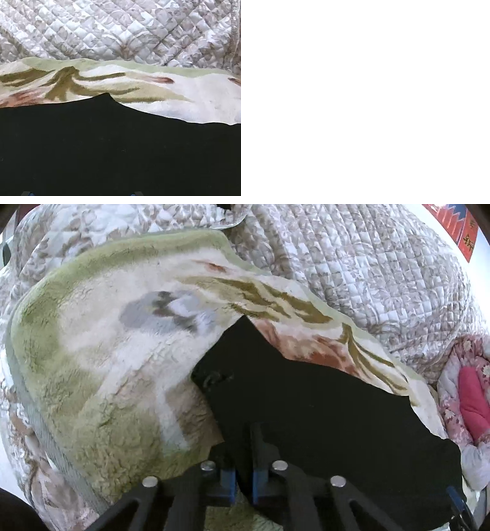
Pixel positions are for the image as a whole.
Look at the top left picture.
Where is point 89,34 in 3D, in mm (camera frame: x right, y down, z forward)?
(-76, -175, 518)

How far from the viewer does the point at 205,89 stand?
0.360m

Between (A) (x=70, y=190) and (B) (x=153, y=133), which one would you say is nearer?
(A) (x=70, y=190)

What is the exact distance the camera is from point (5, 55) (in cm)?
57.1

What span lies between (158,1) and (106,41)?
0.178m

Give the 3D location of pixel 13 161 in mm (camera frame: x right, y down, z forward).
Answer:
(-102, 59, 164)

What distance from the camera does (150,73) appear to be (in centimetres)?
42.3

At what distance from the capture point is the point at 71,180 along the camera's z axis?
0.151 meters

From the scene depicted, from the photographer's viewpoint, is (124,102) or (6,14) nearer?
(124,102)

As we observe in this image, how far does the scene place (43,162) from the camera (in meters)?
0.168

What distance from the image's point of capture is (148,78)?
382 millimetres

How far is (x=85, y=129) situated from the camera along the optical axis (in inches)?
8.53

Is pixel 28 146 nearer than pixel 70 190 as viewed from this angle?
No

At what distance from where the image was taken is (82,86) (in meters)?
0.386

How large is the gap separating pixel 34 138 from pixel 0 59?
528 mm

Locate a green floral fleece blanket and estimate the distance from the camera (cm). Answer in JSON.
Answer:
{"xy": [146, 88], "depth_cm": 33.0}

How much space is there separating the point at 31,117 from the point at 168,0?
0.425 m

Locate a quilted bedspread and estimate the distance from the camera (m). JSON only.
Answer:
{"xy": [114, 10], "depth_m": 0.506}

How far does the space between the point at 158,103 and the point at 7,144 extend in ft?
0.708
